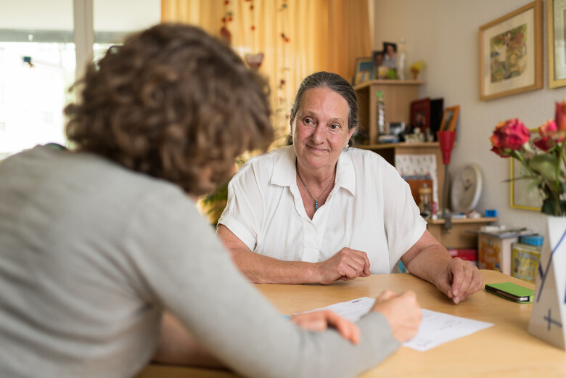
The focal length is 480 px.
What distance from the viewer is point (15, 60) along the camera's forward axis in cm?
345

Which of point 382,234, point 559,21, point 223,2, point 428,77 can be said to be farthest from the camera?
point 223,2

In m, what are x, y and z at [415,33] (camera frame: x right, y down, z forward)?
(1.06, -1.25, 3.79)

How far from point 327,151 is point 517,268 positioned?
145 centimetres

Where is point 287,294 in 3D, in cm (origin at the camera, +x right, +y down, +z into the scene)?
(1, 28, 126)

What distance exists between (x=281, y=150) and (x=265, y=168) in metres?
0.14

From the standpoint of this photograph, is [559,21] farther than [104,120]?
Yes

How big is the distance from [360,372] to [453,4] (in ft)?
10.3

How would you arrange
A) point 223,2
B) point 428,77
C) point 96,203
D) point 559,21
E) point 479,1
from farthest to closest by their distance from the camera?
point 223,2
point 428,77
point 479,1
point 559,21
point 96,203

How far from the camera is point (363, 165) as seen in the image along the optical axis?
5.90ft

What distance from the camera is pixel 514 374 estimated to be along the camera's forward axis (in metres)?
0.81

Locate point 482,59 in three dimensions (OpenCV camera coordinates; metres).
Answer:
(1.23, -0.80, 2.91)

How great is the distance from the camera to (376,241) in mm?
1713

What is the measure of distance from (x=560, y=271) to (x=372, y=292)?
498 millimetres

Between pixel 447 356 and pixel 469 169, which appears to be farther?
pixel 469 169

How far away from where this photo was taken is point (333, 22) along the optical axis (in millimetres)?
4445

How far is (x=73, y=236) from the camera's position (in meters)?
0.56

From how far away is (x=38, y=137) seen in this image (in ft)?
11.6

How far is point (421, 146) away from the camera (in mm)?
3354

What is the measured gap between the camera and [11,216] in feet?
1.99

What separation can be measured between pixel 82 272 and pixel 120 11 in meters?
3.71

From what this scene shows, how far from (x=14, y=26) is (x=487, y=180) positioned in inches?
134

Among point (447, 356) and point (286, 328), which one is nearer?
point (286, 328)
